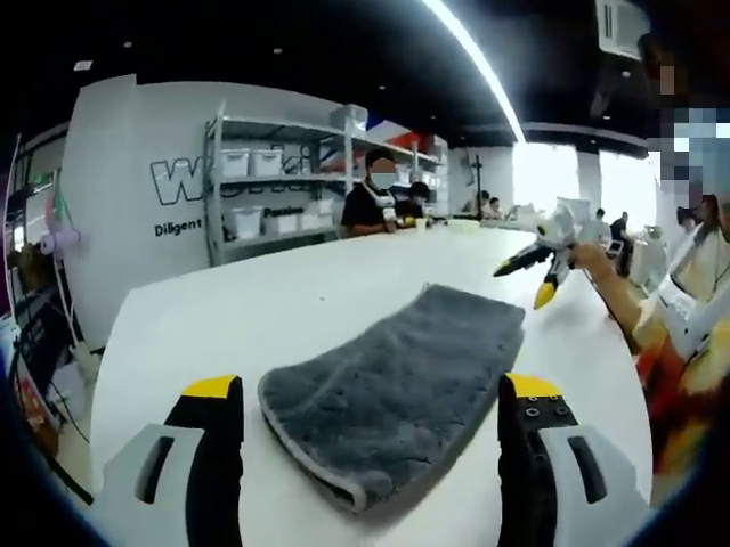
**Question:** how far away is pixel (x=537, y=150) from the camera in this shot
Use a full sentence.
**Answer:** Seen from the camera, pixel (x=537, y=150) lies at a depth of 4302 mm.

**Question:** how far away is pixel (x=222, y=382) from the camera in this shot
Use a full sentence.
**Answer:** Seen from the camera, pixel (x=222, y=382) lies at a depth of 90 mm.

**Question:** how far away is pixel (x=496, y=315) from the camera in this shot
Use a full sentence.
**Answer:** Seen from the camera, pixel (x=496, y=315) lies at a depth of 321 mm.

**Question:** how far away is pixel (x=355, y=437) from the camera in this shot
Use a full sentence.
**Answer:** Seen from the camera, pixel (x=355, y=437) lies at a depth of 149 mm.

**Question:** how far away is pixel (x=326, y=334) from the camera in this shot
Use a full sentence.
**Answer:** Seen from the camera, pixel (x=326, y=334) lies at a depth of 360 mm.

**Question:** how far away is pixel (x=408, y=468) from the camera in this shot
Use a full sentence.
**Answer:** Seen from the camera, pixel (x=408, y=468) lies at a depth of 122 mm.

